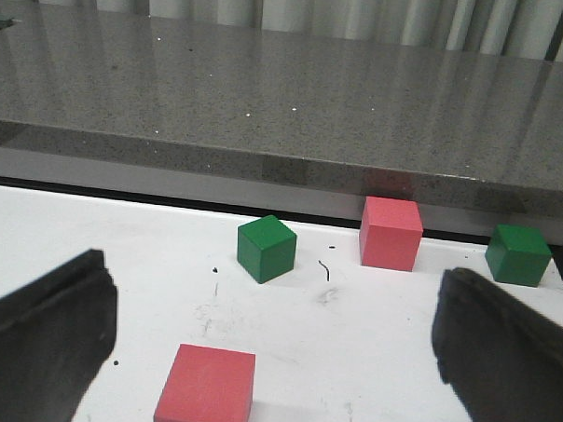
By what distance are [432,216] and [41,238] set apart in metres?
0.48

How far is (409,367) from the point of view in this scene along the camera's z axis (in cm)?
43.1

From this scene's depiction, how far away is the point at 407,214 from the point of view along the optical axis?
53.1 centimetres

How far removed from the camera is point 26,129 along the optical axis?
0.58 metres

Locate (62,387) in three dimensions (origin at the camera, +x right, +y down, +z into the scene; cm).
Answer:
(-3.9, 3.1, 8.4)

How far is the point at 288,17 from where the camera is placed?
107.5cm

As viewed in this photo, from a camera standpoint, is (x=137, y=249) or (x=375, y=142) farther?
(x=375, y=142)

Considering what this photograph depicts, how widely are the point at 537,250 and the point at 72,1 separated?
3.783ft

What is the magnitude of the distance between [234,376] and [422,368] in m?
0.19

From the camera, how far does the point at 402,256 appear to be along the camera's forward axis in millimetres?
527

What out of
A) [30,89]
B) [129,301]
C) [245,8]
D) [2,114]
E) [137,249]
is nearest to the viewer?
[129,301]

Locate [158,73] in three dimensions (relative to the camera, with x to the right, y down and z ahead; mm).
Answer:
(-207, -233, 766)

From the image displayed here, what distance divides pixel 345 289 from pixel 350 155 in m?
0.17

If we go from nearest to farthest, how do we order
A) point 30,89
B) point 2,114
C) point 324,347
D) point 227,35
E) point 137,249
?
point 324,347, point 137,249, point 2,114, point 30,89, point 227,35

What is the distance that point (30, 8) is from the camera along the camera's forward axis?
1.07m

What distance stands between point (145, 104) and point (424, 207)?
1.342ft

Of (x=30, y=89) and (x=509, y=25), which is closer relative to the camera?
(x=30, y=89)

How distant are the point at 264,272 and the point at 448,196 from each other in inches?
9.72

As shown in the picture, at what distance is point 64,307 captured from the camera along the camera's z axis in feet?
0.27

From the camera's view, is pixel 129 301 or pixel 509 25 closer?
pixel 129 301

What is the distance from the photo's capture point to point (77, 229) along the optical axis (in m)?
0.56

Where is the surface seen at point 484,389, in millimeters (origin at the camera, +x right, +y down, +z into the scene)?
(38, 33, 87)

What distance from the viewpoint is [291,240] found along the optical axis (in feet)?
1.64
